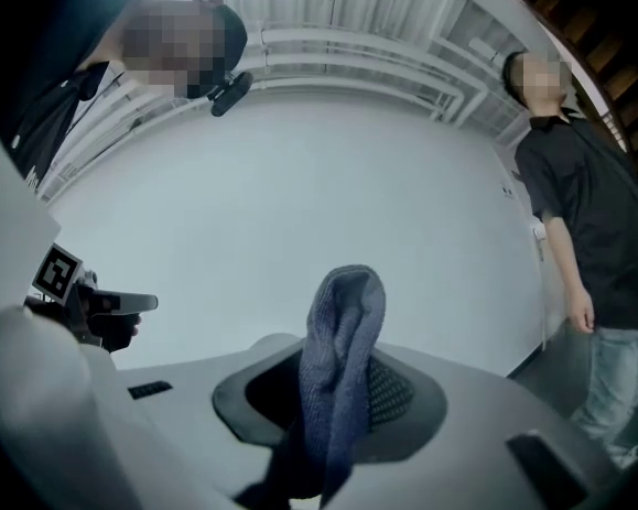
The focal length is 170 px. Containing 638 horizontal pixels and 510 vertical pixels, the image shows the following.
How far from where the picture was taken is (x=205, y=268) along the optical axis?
64.0 centimetres

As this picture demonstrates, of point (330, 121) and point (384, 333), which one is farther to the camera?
point (330, 121)

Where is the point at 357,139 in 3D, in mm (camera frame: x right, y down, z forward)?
(225, -707, 878)

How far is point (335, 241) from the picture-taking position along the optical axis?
0.695 meters

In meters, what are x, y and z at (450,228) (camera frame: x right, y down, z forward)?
(0.714, -0.150, 0.751)

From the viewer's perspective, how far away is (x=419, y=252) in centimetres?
70.2

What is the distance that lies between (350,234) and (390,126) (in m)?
0.937

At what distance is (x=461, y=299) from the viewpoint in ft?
2.136

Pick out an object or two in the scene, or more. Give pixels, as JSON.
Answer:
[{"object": "cloth", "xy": [344, 335]}]

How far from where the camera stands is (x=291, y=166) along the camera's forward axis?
2.598 feet

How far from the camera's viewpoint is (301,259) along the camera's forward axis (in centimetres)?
66.8

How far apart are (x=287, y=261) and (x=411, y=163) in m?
0.926

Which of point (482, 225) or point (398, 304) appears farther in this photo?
point (482, 225)

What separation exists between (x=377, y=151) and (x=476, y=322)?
3.652 ft

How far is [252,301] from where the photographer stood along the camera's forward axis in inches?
24.16

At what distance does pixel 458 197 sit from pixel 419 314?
79.3 cm

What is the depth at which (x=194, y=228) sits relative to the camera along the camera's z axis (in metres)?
0.684

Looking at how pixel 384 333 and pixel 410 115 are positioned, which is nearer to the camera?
pixel 384 333
